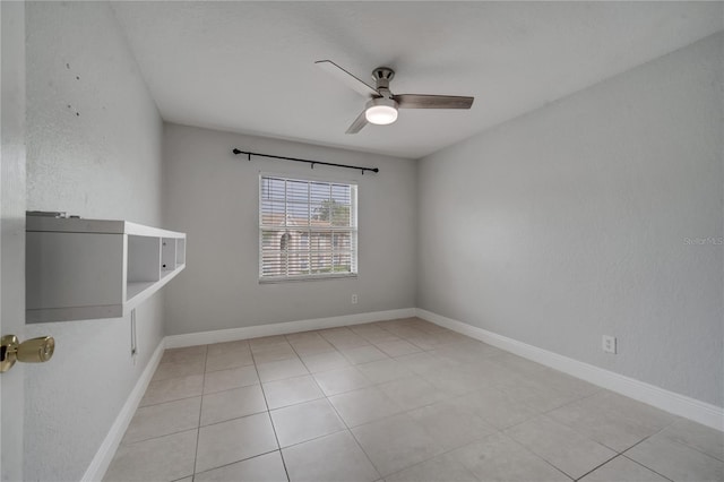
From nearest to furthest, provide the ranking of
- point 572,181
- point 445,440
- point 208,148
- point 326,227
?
point 445,440 → point 572,181 → point 208,148 → point 326,227

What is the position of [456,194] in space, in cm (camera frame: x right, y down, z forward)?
(122, -61, 393)

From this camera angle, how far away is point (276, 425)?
1.92 m

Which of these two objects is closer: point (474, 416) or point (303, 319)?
point (474, 416)

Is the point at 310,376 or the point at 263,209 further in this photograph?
the point at 263,209

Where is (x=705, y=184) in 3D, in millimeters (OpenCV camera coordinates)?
(2182, -356, 1925)

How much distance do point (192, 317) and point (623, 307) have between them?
4019 millimetres

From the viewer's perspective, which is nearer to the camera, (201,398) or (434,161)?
(201,398)

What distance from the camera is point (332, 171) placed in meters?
4.05

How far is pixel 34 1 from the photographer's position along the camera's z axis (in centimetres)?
103

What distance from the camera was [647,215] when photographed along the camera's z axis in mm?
2180

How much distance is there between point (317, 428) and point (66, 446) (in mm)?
1187

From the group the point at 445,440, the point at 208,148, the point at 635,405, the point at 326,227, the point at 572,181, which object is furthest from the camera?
the point at 326,227

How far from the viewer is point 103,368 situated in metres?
1.55

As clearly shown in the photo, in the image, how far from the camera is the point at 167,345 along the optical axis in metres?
3.25

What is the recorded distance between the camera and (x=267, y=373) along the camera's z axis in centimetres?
266

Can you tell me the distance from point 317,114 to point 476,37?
1.63 m

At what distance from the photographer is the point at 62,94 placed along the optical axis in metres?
1.18

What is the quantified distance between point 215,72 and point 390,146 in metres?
2.29

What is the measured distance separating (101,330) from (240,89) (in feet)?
6.74

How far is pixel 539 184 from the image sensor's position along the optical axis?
2906 mm

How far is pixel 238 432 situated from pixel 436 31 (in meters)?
2.75

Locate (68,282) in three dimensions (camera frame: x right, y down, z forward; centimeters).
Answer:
(-81, 11, 83)
